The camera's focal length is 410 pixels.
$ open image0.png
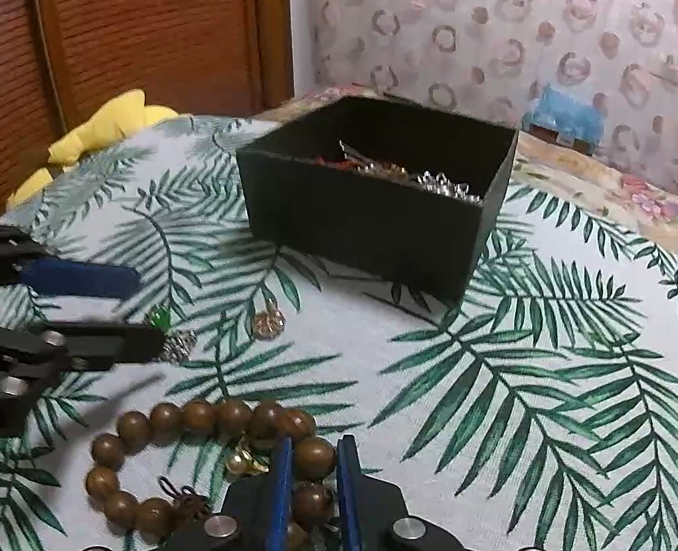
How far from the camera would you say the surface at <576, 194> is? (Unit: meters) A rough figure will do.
about 0.96m

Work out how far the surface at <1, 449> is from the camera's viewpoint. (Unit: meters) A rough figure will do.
about 0.13m

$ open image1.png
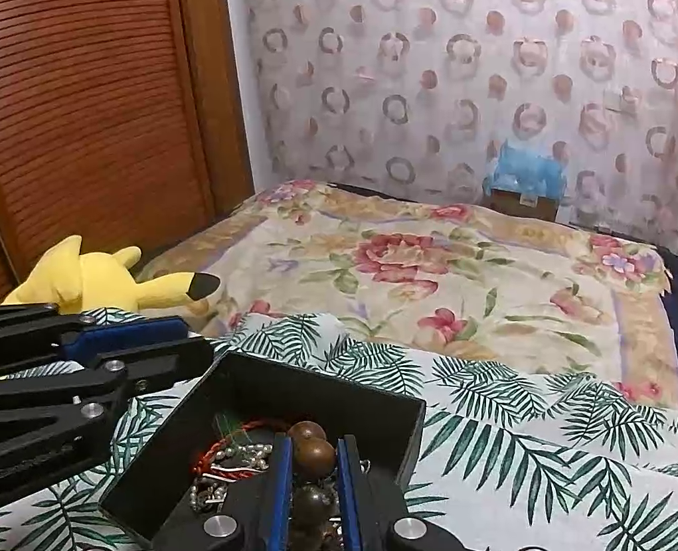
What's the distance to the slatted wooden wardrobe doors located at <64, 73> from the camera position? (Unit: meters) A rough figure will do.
about 0.77m

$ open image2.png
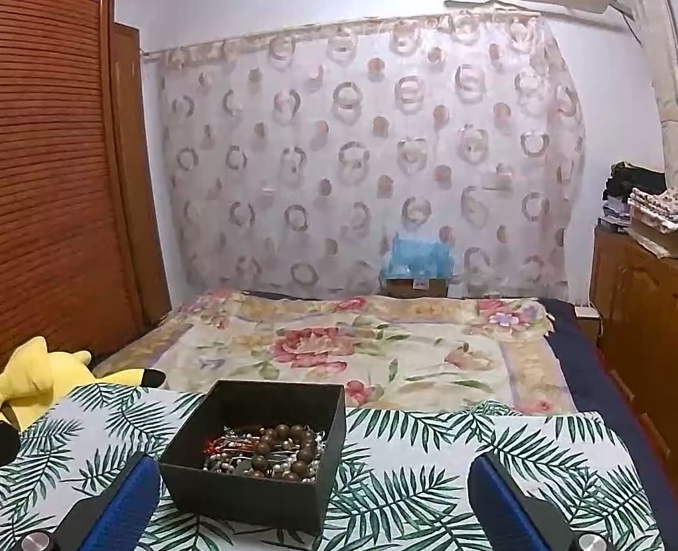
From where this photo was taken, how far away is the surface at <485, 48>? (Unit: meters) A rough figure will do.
about 1.79m

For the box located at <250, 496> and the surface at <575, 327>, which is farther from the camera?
the surface at <575, 327>

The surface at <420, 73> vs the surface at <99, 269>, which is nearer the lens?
the surface at <99, 269>

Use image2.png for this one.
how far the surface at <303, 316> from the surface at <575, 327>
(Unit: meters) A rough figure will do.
about 0.96m

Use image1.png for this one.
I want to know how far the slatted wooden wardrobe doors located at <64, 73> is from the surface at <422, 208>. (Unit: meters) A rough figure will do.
about 1.14m

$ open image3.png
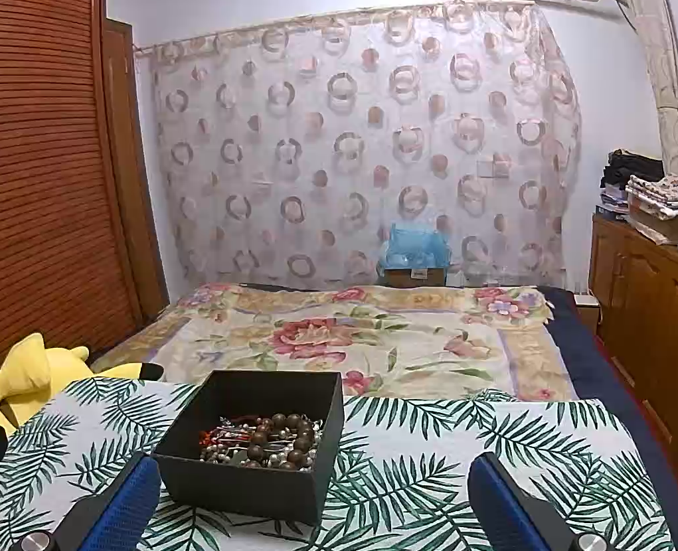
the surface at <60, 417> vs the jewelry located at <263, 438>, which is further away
the surface at <60, 417>

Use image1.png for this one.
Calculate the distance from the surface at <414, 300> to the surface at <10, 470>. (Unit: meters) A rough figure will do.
about 0.85m

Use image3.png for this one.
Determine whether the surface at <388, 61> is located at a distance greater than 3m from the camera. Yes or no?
no

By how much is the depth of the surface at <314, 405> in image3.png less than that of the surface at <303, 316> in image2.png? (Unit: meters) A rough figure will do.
1.09m

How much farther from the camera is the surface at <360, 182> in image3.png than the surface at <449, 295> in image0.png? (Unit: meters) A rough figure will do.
1.93m

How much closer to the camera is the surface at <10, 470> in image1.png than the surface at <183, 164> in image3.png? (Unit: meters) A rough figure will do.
2.16m

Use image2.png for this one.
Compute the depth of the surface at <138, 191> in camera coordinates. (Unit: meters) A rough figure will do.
about 2.14m

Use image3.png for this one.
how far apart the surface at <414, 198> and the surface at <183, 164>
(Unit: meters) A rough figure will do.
about 1.31m

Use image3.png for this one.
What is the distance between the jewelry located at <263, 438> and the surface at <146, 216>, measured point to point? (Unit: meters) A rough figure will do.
about 2.26m

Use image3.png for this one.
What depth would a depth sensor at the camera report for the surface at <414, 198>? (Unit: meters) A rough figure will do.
about 2.10m

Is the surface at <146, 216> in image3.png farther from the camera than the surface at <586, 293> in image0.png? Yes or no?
yes

